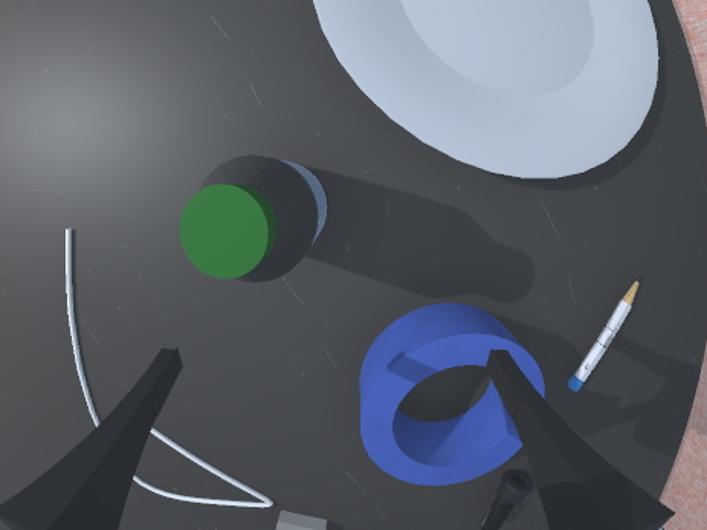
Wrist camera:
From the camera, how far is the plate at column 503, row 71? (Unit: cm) Approximately 18.7cm.
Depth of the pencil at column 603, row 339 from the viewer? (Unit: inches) Approximately 8.8in.
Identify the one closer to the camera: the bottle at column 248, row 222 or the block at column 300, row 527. The bottle.
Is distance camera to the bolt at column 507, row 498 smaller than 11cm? No.
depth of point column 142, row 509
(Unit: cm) Approximately 28.6cm.
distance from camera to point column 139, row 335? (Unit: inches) Approximately 9.2in.
